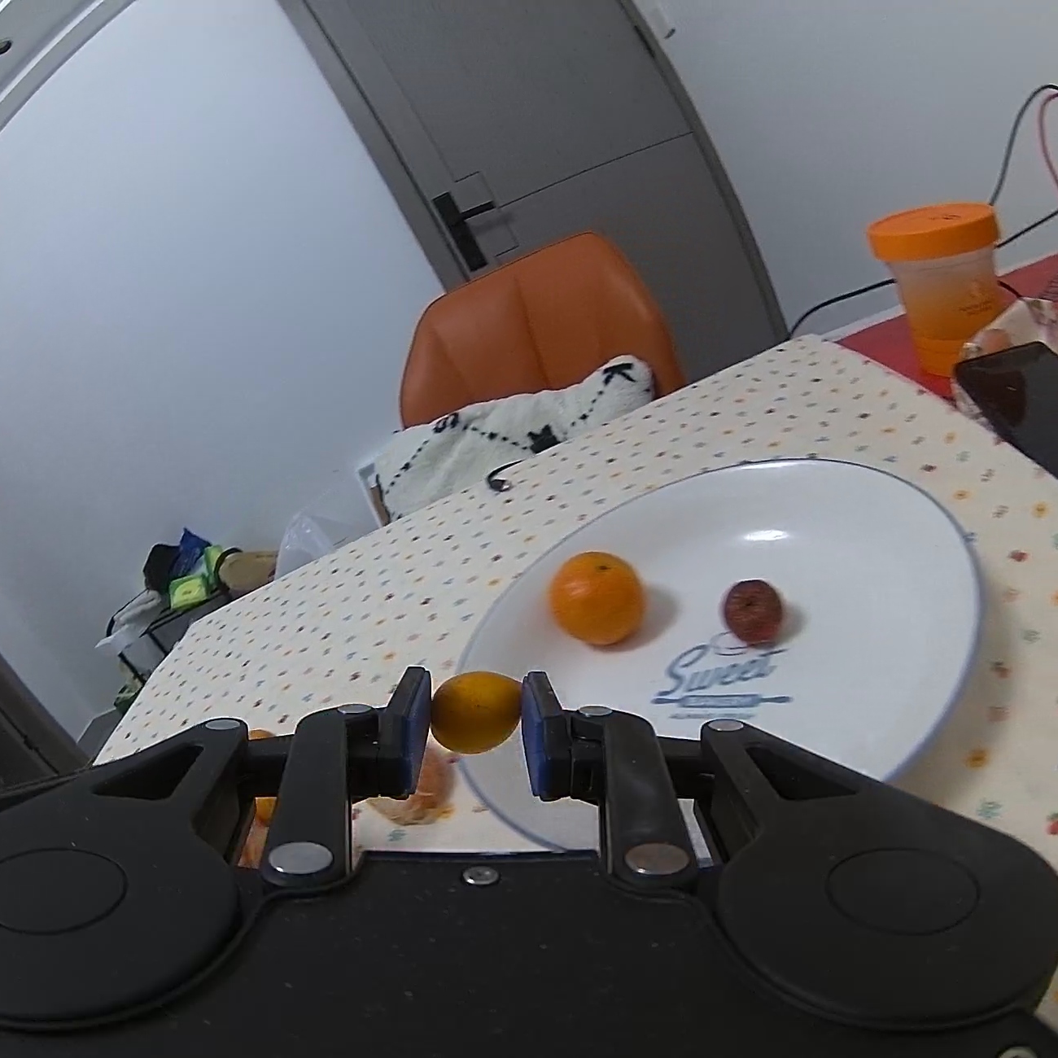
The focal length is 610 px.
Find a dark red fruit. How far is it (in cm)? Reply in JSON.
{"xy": [754, 611], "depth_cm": 21.7}
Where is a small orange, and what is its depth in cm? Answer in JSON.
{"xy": [596, 589], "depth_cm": 25.5}
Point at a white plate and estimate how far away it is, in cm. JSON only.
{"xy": [872, 570], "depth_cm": 20.5}
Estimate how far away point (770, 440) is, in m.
0.36
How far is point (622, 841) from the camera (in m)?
0.06
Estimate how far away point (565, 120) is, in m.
1.37
